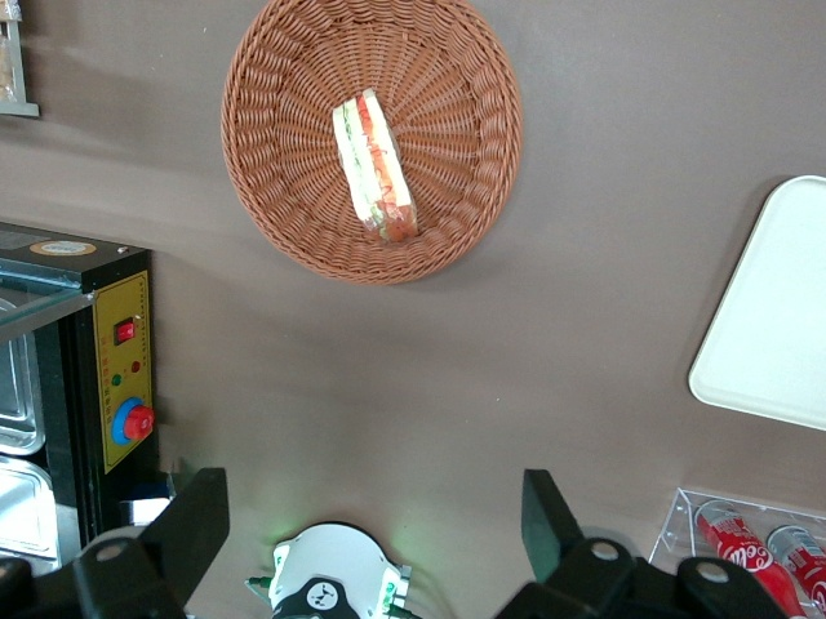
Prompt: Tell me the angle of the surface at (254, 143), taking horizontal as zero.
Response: Roughly 60°.

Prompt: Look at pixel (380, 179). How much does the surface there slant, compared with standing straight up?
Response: Roughly 45°.

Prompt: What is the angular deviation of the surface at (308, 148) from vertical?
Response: Roughly 87°.

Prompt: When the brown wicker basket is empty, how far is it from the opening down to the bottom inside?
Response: Roughly 0.048 m.

